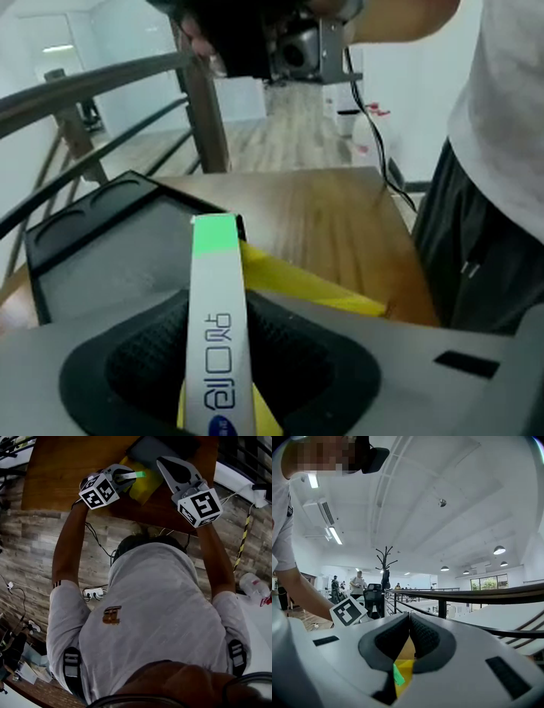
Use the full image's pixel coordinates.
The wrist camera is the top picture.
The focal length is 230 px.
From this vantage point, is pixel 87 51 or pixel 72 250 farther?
pixel 87 51

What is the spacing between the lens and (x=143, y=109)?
10.526 feet

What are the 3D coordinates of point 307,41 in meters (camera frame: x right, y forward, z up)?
(0.028, 0.125, 0.111)

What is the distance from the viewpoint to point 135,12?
255.2 cm

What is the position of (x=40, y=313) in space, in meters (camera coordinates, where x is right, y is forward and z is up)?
(-0.201, 0.140, -0.099)

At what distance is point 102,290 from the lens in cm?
17.2

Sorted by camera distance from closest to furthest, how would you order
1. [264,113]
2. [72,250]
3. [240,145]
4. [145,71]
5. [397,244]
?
[72,250], [397,244], [145,71], [240,145], [264,113]

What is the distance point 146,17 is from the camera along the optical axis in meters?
2.627

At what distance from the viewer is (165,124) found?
335.4cm

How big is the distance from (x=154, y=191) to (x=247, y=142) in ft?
8.261

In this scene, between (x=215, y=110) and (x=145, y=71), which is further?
(x=215, y=110)

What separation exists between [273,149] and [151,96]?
7.969ft

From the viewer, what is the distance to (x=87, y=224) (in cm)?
22.2

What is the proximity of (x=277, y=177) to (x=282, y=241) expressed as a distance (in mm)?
147

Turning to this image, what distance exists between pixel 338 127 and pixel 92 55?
15.236ft

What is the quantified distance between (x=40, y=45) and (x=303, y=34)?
4889 millimetres

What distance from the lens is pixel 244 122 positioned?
323.1cm

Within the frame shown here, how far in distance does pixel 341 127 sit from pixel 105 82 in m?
2.357

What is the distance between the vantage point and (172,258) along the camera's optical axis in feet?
0.682

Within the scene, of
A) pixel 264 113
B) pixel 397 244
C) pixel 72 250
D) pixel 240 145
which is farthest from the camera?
pixel 264 113

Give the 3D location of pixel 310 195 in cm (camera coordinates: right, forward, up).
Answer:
(5.8, 35.7, 3.3)

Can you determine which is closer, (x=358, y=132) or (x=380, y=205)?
(x=380, y=205)

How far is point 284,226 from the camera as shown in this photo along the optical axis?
31.1cm
